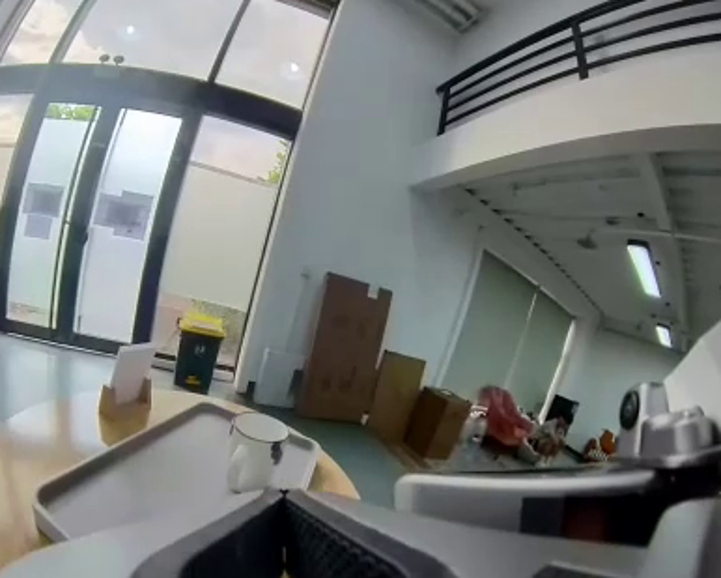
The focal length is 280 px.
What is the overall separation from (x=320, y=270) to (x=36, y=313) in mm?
2744

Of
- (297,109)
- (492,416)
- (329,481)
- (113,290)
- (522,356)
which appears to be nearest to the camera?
(329,481)

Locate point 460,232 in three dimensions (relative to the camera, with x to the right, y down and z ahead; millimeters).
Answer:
(1138, -648, 3364)

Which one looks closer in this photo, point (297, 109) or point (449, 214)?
point (297, 109)

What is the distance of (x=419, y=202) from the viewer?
10.023 feet

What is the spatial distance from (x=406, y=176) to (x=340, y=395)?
2238mm

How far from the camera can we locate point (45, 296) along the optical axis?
155.0cm

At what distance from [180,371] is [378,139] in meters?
2.813

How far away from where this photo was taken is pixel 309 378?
7.386 ft

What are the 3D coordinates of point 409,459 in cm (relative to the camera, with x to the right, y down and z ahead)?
(54.7, 155.8, 241.7)

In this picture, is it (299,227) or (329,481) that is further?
(299,227)

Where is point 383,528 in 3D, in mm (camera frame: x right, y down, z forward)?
(11, 64, 62)

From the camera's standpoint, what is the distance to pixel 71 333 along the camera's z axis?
1665 millimetres

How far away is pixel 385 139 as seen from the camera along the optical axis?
9.318 feet

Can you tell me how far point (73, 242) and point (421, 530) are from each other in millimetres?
2998

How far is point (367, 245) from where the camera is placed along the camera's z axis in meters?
2.774

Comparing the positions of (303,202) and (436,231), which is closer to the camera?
(303,202)

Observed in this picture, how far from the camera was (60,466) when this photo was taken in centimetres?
17.3

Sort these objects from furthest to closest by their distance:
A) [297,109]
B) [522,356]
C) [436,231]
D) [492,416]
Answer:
[522,356] > [492,416] > [436,231] > [297,109]

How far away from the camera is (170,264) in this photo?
2164 millimetres

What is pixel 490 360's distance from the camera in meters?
3.930

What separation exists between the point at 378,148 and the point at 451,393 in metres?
2.678
